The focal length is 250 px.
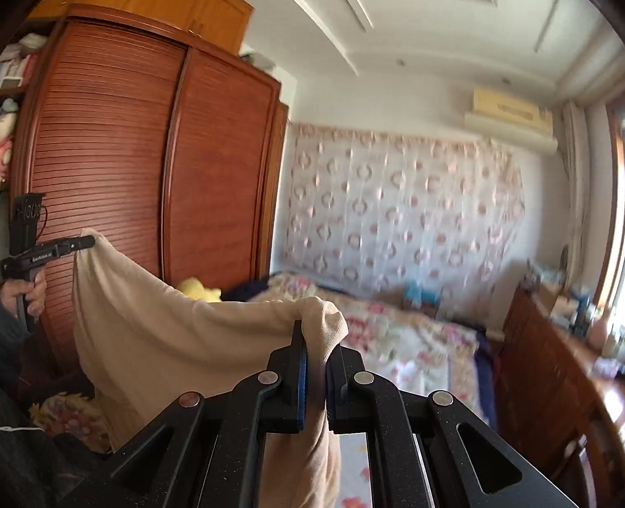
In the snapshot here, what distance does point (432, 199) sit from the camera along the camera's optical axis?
197.9cm

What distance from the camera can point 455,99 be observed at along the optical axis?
5.650 feet

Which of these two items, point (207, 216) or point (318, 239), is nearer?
point (207, 216)

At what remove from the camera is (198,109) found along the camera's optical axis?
999 millimetres

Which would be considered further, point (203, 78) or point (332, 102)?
point (332, 102)

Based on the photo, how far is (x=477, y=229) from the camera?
1825 millimetres

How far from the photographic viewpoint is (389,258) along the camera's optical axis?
2.229m

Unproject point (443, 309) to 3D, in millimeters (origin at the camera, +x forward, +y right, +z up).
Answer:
(1993, 1146, -472)

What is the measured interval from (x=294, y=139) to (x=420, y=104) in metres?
1.316

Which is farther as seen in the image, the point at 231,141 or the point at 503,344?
the point at 503,344

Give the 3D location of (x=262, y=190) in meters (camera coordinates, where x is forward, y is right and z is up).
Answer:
(1.613, -0.326, 0.416)

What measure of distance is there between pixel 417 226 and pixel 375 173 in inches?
23.63

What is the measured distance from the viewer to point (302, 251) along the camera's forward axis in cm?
262.3

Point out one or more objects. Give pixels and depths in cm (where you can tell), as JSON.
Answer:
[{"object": "garment", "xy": [158, 326]}, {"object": "wooden wardrobe", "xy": [110, 181], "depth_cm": 75.8}]

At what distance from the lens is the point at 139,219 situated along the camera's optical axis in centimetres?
93.4

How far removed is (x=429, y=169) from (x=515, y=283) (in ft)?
4.179

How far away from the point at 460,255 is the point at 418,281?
17.75 inches

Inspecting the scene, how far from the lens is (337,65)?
1965 mm
